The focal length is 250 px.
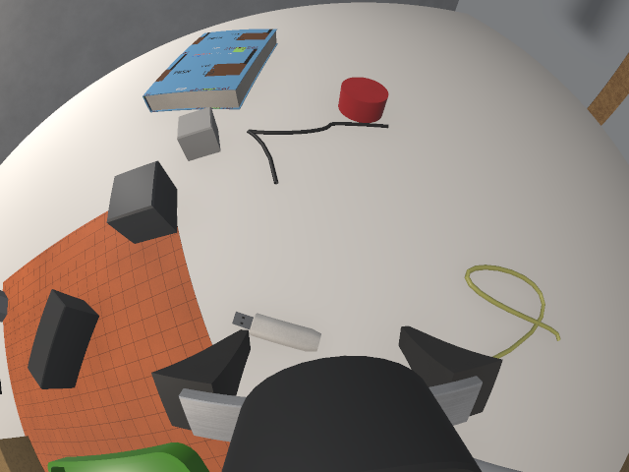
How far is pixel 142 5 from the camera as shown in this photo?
25.2 cm

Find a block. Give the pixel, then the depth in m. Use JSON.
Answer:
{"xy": [62, 340], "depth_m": 0.102}

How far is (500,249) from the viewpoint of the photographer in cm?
18.0

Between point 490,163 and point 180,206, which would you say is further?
point 490,163

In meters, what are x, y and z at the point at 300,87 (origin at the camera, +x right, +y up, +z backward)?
(-0.016, 0.164, -0.247)

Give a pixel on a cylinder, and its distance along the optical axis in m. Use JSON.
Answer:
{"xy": [363, 99], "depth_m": 0.205}

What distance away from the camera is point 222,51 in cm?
24.1

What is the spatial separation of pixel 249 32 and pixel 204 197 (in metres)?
0.265

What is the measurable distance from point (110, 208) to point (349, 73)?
288mm

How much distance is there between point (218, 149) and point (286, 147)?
0.194 feet

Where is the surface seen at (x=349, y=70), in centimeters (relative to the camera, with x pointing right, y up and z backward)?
(4.4, 20.7, -26.9)

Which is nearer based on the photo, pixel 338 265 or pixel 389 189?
pixel 338 265

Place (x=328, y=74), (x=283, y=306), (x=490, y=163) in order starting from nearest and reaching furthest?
(x=283, y=306) < (x=490, y=163) < (x=328, y=74)

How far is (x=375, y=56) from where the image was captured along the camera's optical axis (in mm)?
293

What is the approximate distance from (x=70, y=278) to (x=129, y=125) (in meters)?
0.182

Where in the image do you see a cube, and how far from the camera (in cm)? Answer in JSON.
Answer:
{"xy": [143, 204], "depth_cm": 13.5}

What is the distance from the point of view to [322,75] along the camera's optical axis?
0.260 m

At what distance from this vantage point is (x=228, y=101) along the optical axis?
221 millimetres

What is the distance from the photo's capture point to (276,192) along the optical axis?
0.189 metres

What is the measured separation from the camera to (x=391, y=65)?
0.285m

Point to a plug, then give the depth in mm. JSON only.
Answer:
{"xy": [279, 331], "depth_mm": 137}

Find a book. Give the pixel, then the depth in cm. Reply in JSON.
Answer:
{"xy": [213, 72], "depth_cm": 21.9}
